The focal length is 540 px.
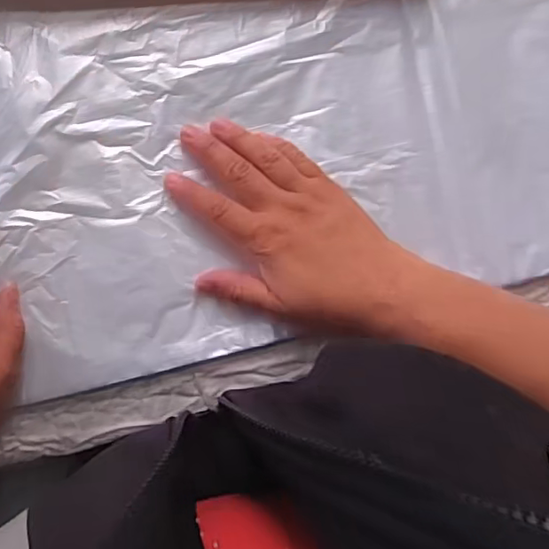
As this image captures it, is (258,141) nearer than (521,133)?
Yes

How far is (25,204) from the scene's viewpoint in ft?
1.037

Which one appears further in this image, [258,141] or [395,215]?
[395,215]

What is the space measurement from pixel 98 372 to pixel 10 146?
6.02 inches

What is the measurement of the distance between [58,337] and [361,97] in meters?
0.246

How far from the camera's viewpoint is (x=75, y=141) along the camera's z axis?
320mm

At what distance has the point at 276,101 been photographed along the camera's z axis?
1.153 ft

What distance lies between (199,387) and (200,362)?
0.023 metres

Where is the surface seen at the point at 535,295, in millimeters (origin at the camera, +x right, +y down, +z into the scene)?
(155, 7, 405)

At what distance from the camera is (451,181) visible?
14.94 inches

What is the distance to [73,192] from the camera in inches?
12.72

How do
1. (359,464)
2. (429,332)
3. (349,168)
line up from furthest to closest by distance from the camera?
1. (349,168)
2. (429,332)
3. (359,464)

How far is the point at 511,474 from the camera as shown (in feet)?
0.655

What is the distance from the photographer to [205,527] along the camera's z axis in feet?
0.890

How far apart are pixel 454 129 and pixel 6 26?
296 mm

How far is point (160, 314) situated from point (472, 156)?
22.1 centimetres

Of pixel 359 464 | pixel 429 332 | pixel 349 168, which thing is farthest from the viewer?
pixel 349 168

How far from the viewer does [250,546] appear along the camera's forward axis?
0.853 ft

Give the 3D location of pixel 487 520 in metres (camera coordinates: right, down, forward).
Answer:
(0.056, 0.067, 0.190)

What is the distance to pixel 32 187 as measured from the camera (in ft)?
1.037

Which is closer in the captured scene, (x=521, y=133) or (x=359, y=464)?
(x=359, y=464)

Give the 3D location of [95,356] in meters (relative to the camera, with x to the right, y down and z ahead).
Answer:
(-0.113, 0.050, 0.332)

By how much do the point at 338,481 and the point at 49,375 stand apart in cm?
19.2
